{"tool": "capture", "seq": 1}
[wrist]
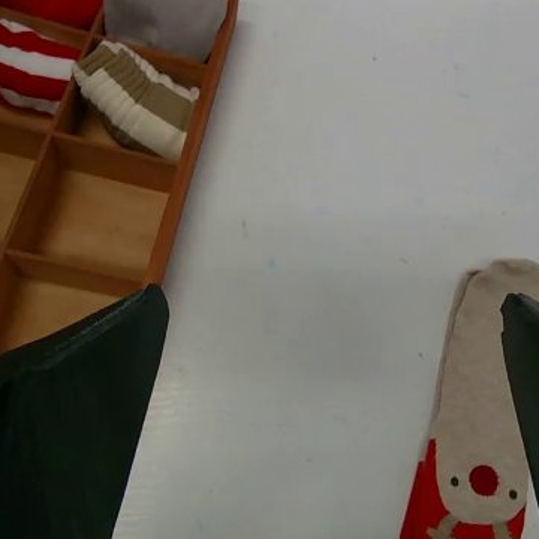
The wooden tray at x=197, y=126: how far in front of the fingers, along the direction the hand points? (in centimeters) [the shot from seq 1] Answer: Approx. 23.5 cm.
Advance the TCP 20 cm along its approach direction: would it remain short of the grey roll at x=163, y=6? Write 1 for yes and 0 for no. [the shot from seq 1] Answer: 1
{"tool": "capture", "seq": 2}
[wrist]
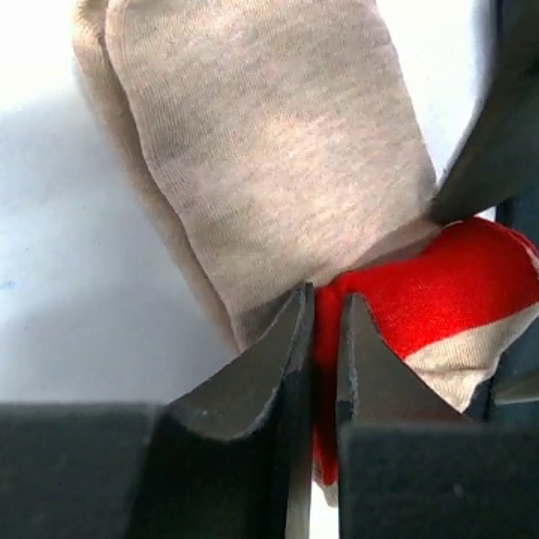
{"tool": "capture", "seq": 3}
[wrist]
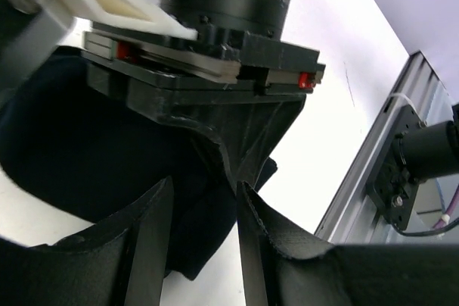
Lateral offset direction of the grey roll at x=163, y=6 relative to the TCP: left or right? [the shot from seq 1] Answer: Left.
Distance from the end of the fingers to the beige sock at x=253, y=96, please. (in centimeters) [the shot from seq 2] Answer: It measures 5.4 cm.
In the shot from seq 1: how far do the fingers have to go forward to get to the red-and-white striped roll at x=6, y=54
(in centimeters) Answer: That'd be 25.7 cm.
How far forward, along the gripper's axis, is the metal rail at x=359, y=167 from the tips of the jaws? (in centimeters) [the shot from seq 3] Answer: Estimated 11.8 cm.
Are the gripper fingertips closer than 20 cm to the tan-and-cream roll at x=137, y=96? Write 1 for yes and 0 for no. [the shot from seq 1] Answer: 0
